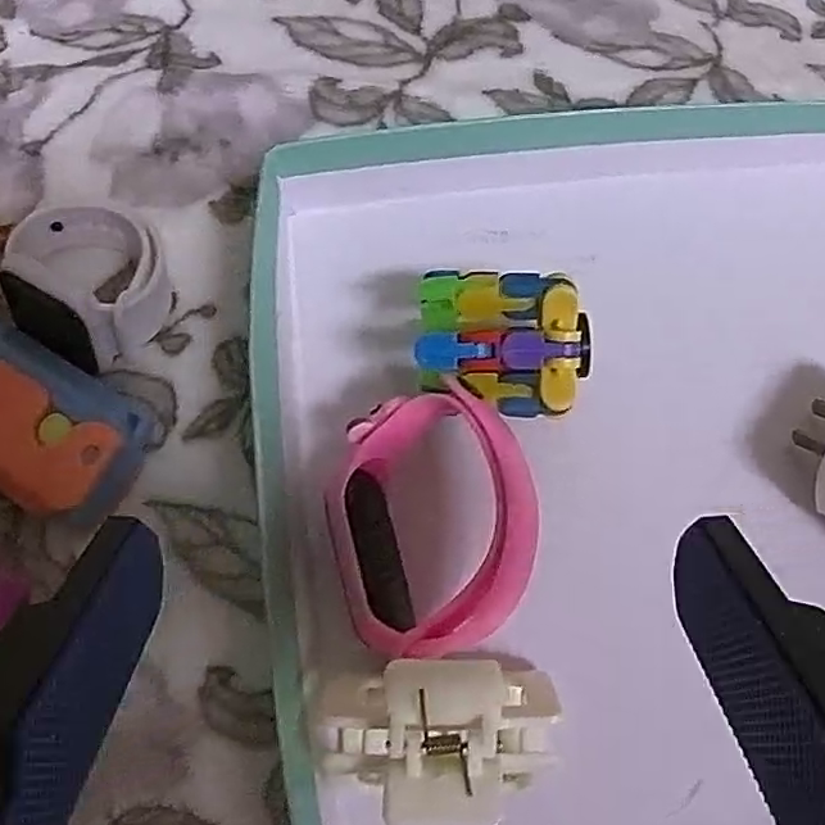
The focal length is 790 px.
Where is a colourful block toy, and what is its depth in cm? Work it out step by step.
Position in the image: (499, 340)
Edge pixels: (416, 341), (591, 348)
Span in the image = √((591 - 416)² + (348 - 341)²) = 175 px
Real span ≈ 4.2 cm
Distance = focal length × real span / span in the image = 790 × 4.2 / 175 = 19.0 cm
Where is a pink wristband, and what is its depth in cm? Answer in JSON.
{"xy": [434, 526], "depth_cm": 19.9}
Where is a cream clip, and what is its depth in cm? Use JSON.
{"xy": [434, 733], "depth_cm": 13.8}
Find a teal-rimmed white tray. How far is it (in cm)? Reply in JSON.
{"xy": [275, 462], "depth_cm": 18.6}
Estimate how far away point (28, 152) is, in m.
0.265
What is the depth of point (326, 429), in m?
0.211
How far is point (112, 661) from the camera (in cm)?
8.9
